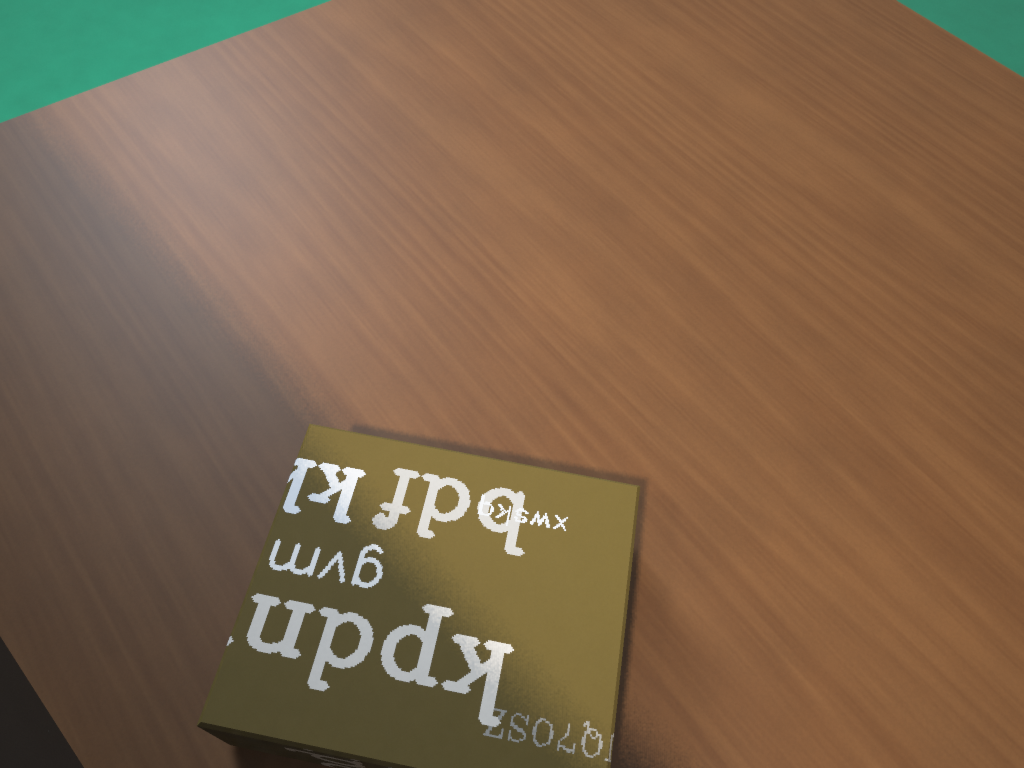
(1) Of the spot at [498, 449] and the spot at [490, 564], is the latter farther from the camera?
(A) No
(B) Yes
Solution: A
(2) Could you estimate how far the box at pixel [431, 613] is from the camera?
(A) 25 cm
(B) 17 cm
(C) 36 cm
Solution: B
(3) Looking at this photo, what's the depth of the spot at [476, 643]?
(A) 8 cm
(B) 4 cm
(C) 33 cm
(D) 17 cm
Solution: D
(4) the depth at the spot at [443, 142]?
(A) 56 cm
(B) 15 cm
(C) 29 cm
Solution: C
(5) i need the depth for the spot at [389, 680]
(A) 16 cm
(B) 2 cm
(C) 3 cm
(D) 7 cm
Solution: A
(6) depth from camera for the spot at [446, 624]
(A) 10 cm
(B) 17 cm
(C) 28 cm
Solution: B
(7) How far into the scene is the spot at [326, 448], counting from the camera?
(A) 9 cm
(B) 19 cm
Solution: B
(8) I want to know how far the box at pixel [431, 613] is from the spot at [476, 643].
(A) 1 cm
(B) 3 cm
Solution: A
